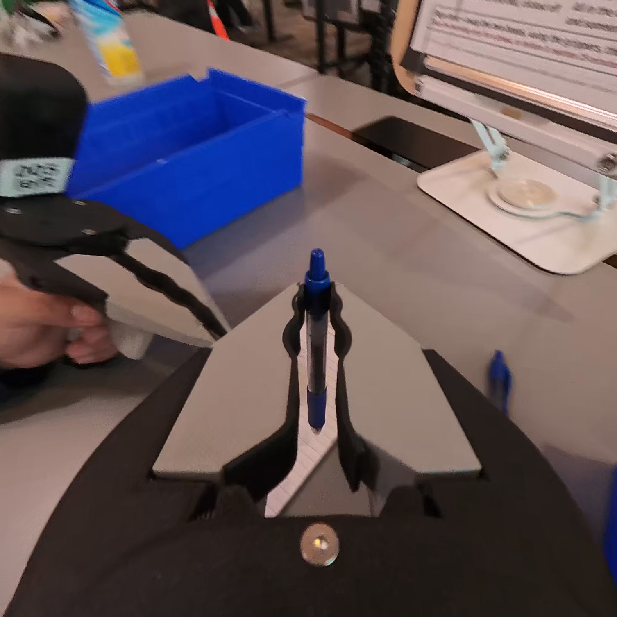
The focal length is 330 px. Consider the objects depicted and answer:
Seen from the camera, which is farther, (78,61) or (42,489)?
(78,61)

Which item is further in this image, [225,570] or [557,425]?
[557,425]

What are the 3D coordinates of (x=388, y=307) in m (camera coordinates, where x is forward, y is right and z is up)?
(0.309, 0.076, 0.000)

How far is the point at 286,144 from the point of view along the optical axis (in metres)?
0.401

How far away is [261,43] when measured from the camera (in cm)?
389.9

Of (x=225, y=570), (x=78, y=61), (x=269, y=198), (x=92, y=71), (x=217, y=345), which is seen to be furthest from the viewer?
(x=78, y=61)

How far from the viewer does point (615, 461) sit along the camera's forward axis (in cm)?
21.0

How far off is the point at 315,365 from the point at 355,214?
293mm

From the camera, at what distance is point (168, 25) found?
1189 mm

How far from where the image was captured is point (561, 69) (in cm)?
24.3

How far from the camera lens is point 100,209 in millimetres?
248

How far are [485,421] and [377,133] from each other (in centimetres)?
57.2

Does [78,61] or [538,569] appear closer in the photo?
[538,569]

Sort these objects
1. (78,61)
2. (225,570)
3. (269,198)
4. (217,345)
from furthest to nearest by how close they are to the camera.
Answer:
(78,61)
(269,198)
(217,345)
(225,570)

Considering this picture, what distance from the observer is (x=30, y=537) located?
212mm

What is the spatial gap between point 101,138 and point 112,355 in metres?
0.326

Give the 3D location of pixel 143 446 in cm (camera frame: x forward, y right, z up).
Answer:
(6.8, -3.4, -2.8)

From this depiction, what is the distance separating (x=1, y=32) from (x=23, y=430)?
1879mm

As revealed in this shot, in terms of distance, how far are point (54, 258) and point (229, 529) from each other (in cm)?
21.1

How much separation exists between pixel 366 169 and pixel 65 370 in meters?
0.431

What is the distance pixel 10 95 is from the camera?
174 millimetres

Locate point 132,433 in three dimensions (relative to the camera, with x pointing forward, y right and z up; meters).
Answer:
(0.071, -0.037, -0.027)

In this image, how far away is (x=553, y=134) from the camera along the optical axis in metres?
0.246
